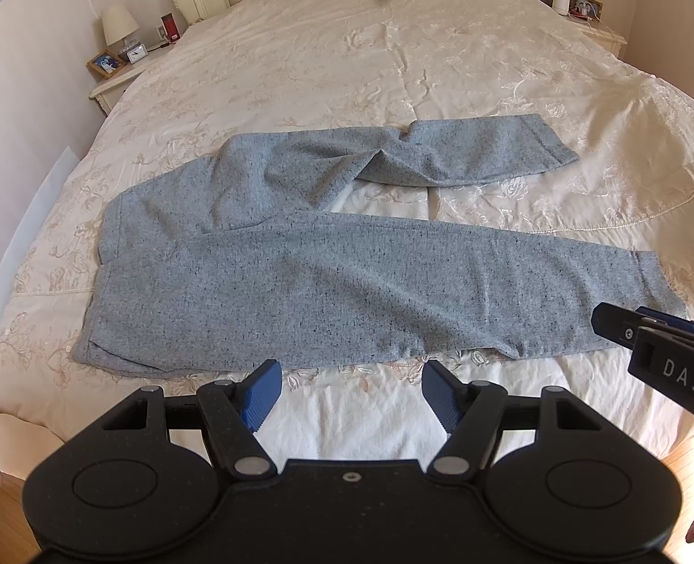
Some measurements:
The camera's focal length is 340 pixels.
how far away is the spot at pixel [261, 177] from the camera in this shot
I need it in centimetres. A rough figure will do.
It's roughly 52 centimetres from the lens.

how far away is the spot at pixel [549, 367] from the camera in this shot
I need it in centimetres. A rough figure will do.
It's roughly 33 centimetres from the lens.

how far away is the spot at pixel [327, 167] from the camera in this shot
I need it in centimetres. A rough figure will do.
It's roughly 49 centimetres from the lens.

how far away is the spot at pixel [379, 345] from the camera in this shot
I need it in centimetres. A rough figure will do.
It's roughly 36 centimetres from the lens.

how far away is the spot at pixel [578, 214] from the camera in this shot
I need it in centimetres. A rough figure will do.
It's roughly 43 centimetres from the lens.

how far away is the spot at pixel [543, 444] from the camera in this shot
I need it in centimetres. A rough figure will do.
It's roughly 6 centimetres from the lens.

